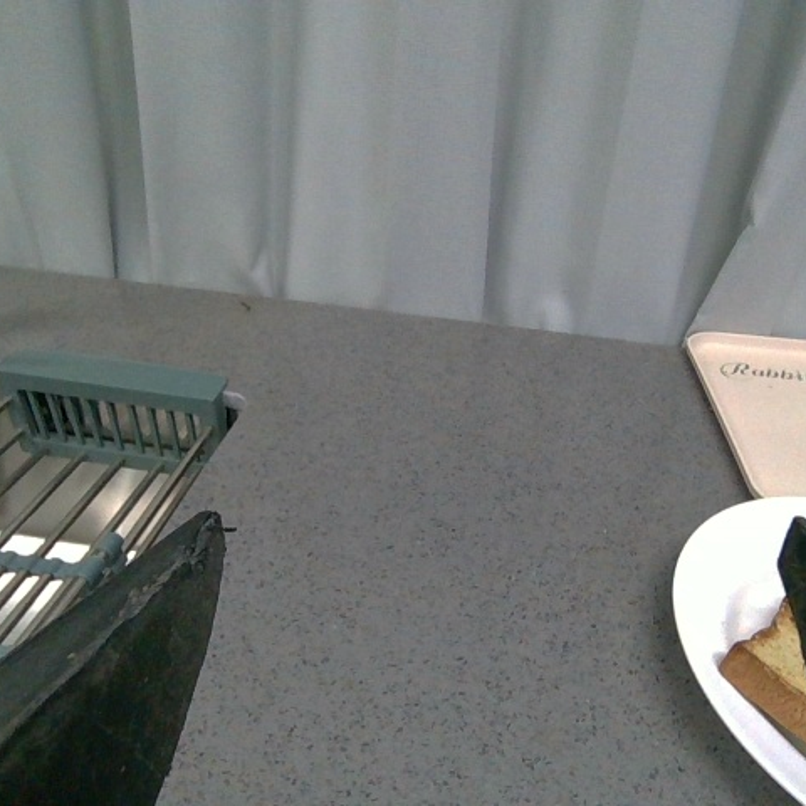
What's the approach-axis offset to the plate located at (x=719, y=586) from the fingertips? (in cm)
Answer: Approx. 20.2 cm
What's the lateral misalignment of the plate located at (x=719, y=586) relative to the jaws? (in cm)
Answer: Right 15.4 cm
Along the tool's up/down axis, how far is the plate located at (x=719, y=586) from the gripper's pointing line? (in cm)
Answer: Down 20.7 cm
